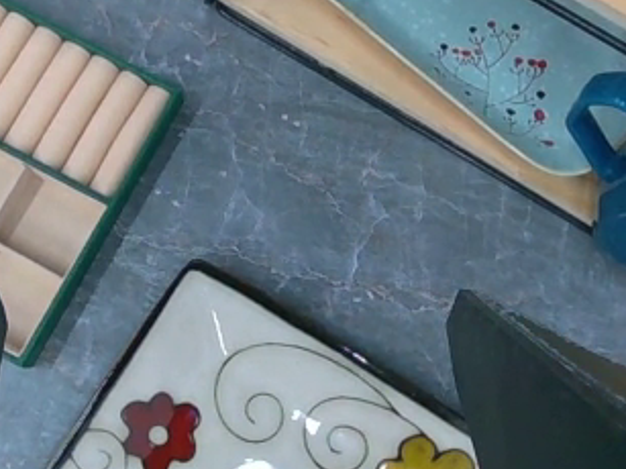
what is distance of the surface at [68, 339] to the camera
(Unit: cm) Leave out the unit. 38.9
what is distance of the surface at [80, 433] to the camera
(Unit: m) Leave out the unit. 0.367
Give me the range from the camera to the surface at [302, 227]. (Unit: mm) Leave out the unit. 413
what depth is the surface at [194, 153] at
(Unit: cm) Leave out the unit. 41.1
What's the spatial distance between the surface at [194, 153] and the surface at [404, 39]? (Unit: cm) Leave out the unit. 12.1
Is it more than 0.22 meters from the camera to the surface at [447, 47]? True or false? True
